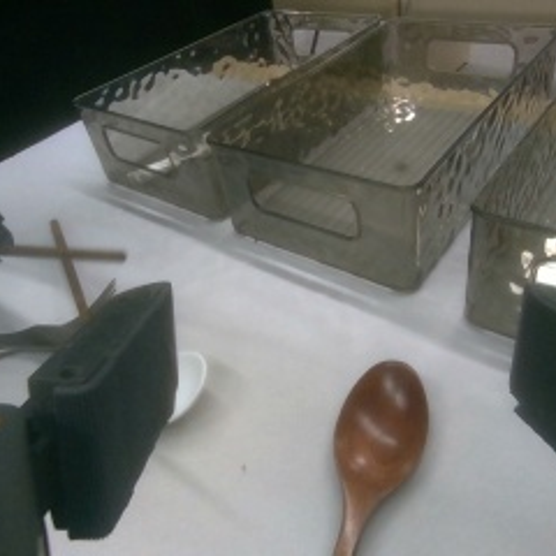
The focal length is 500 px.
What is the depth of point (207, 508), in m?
0.227
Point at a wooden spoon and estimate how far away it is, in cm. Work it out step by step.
Location: (376, 448)
Edge pixels: (334, 457), (420, 457)
Size in pixels = 420 - 334 = 86 px
Real size: about 3.7 cm
Distance from the camera = focal length * real size / size in pixels = 500 * 3.7 / 86 = 21.5 cm
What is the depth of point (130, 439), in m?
0.074
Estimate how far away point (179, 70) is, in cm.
49.3
